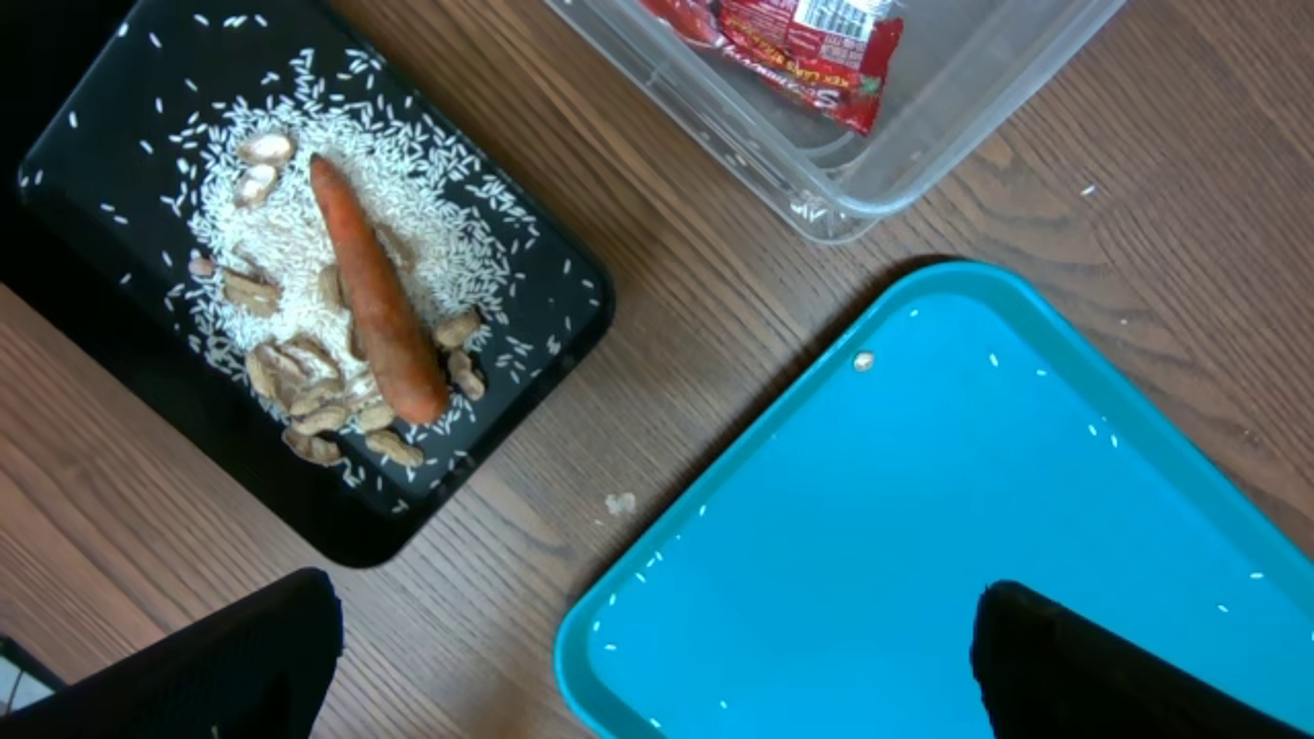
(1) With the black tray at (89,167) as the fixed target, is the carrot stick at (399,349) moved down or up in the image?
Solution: up
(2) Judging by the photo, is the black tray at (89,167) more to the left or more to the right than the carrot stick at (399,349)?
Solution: left
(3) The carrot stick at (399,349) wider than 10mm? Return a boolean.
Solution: true
